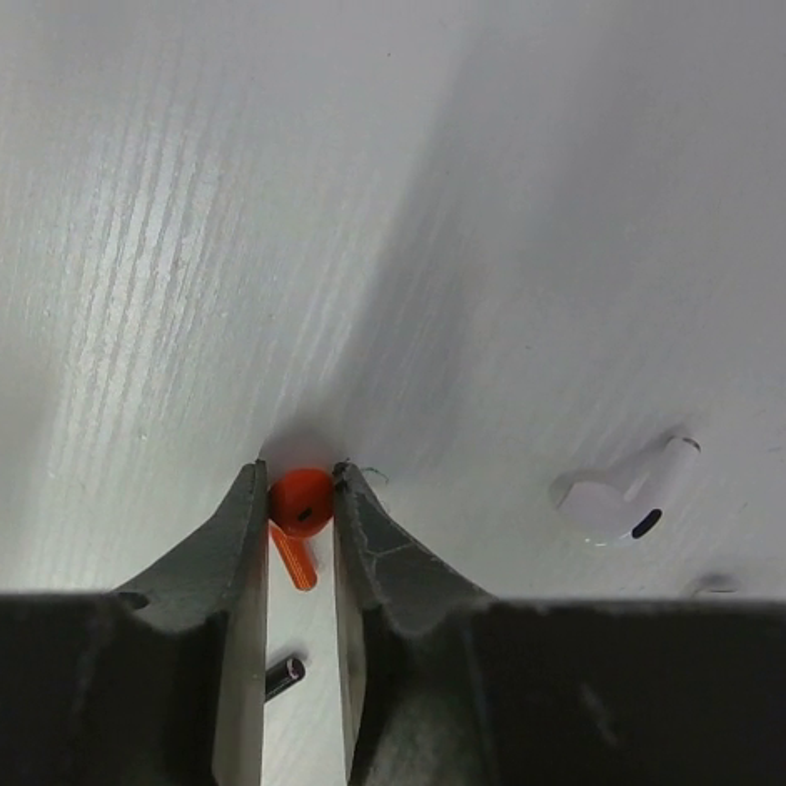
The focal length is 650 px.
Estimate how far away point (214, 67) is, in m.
0.12
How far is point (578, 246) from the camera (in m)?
0.13
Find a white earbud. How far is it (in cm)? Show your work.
Location: (618, 508)
Endpoints: (623, 462), (652, 528)
Apparent size = √((652 − 623)² + (528 − 462)²) = 72 px
Physical size ≈ 1.6 cm
Depth = focal length × physical size ÷ apparent size = 650 × 1.6 ÷ 72 = 14.4 cm
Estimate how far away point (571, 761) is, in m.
0.03
